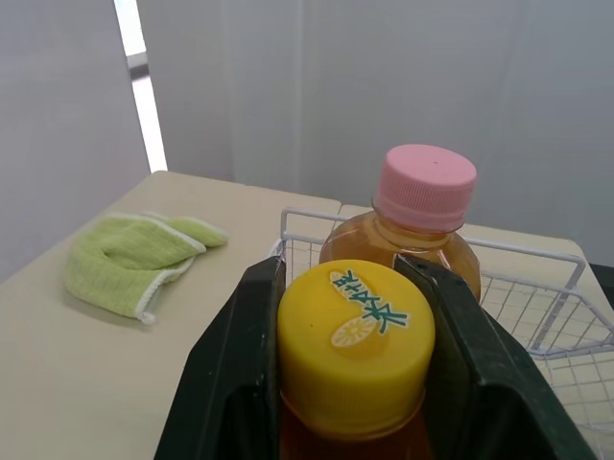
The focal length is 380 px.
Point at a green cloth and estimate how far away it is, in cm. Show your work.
Pixel: (129, 259)
Opposite edges: (122, 315), (158, 218)
Size in pixels = √((158 − 122)² + (315 − 218)²) = 103 px
Physical size ≈ 13.4 cm
Distance from the camera = focal length × physical size / size in pixels = 380 × 13.4 / 103 = 49.4 cm
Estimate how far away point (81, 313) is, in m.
0.45
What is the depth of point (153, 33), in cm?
81.4
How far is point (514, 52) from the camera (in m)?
0.76
